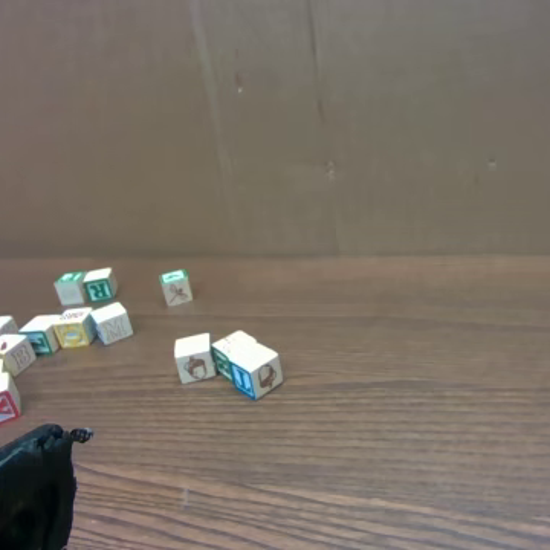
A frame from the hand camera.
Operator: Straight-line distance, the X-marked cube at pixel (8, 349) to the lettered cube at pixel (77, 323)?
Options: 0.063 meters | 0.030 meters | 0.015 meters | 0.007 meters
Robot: 0.063 meters
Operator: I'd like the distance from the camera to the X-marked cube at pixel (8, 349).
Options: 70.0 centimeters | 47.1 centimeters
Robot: 47.1 centimeters
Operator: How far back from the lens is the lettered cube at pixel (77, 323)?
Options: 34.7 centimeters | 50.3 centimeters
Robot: 50.3 centimeters
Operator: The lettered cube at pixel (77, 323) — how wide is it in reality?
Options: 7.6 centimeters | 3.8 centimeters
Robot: 3.8 centimeters
